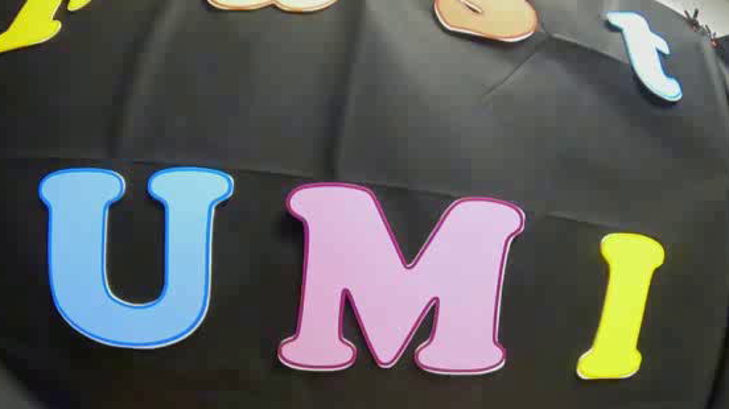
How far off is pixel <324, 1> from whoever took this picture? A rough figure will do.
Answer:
About 681 millimeters
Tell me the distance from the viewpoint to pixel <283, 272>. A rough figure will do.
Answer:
About 600 millimeters
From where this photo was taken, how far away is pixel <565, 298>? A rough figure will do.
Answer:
About 612 millimeters
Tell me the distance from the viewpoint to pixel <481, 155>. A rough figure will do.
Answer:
About 644 millimeters
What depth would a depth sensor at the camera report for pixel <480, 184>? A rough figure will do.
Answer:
About 629 millimeters
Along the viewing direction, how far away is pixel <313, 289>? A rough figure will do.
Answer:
About 592 millimeters
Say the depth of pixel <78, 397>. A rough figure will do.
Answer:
About 565 millimeters
